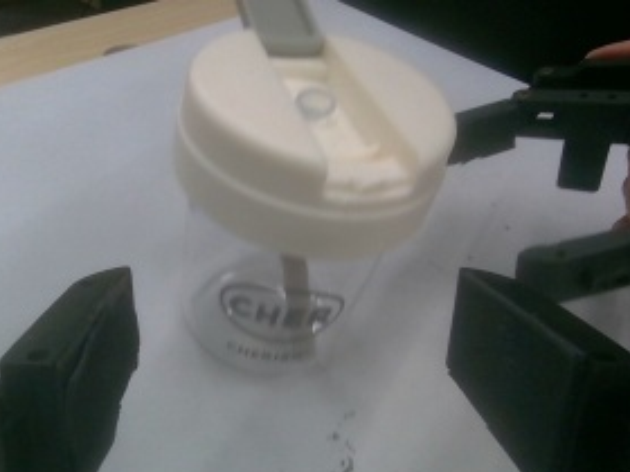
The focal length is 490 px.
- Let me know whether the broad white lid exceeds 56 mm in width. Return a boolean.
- True
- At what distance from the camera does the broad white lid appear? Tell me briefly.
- 127 mm from the camera.
